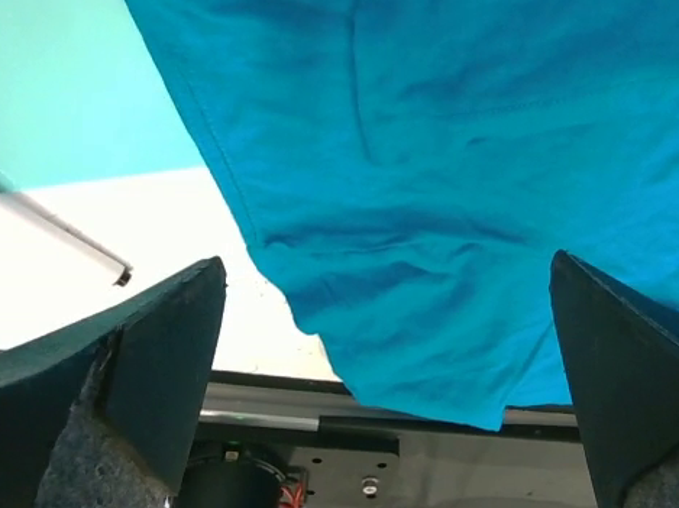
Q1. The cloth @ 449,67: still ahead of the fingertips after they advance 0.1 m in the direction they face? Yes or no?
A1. No

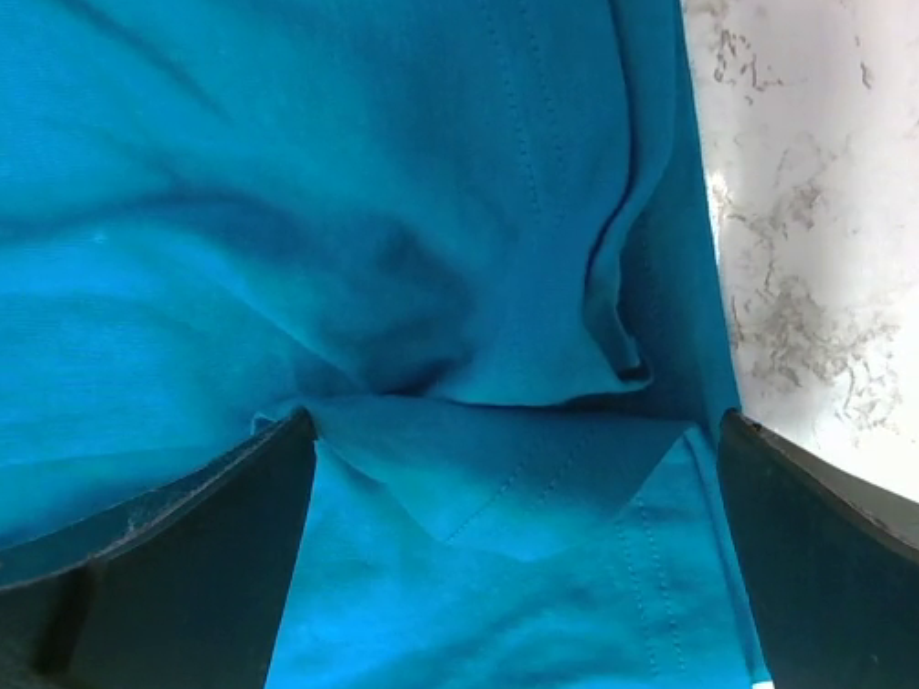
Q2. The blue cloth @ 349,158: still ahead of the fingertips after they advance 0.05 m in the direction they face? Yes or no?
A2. No

